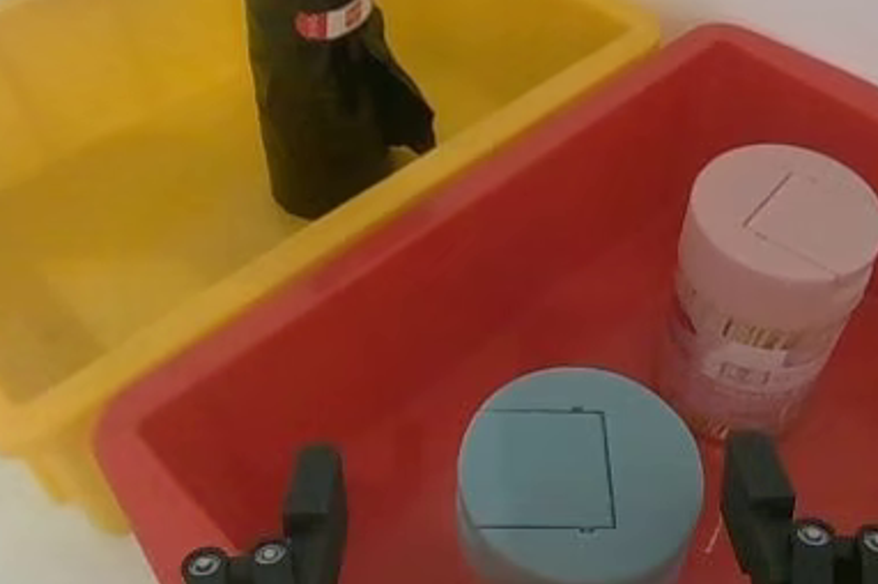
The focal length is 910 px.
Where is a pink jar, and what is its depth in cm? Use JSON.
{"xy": [778, 272], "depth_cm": 21.8}
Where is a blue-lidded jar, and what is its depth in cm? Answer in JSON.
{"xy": [580, 490], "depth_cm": 17.4}
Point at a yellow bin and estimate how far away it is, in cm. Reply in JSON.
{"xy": [35, 111], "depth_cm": 33.9}
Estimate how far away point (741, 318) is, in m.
0.23
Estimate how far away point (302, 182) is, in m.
0.32
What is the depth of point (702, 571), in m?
0.25
